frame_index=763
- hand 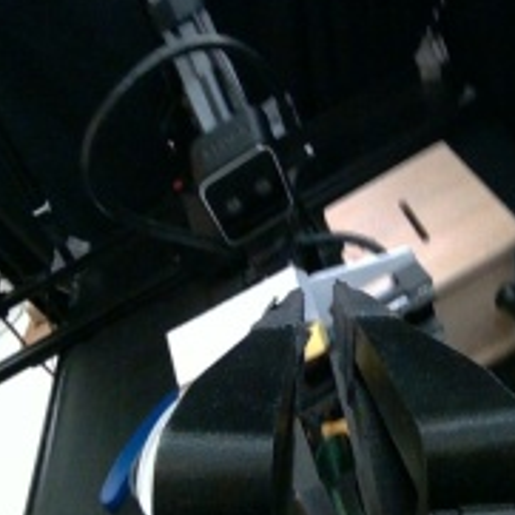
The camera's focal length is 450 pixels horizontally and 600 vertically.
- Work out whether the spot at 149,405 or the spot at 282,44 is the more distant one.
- the spot at 282,44
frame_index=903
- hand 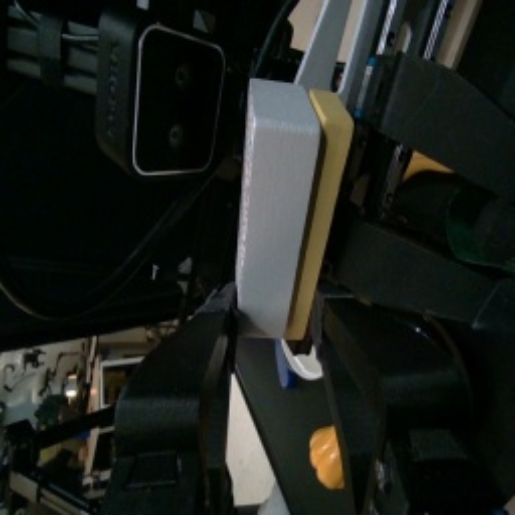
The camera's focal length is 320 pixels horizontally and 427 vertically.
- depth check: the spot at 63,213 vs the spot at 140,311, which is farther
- the spot at 140,311
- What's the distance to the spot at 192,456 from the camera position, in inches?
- 2.8 in
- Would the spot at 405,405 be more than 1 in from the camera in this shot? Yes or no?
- yes
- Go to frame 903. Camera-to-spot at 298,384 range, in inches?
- 19.3 in
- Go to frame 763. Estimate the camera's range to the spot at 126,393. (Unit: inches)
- 25.9 in
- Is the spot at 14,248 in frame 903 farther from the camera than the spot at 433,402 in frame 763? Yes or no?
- yes
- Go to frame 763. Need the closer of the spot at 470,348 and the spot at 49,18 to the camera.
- the spot at 470,348
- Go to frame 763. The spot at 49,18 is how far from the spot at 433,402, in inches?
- 32.4 in
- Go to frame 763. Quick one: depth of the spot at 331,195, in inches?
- 28.9 in
